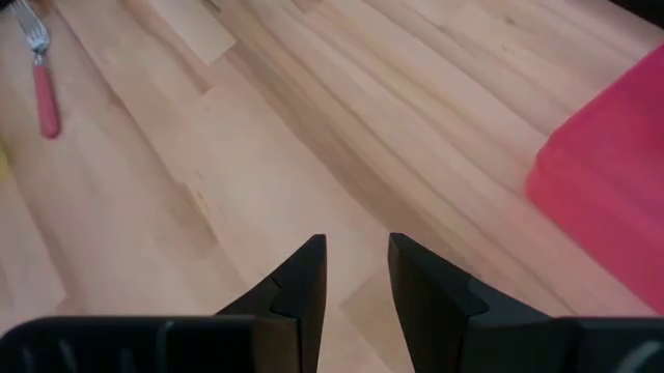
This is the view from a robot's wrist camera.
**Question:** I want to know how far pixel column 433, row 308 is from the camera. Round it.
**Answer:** 0.07m

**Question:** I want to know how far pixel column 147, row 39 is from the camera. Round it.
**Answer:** 0.38m

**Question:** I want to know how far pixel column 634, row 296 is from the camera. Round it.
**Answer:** 0.22m

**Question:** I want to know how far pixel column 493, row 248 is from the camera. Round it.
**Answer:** 0.24m

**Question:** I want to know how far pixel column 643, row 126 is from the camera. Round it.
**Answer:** 0.25m

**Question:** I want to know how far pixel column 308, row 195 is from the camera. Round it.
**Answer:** 0.28m

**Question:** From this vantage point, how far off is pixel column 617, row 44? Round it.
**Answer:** 0.27m

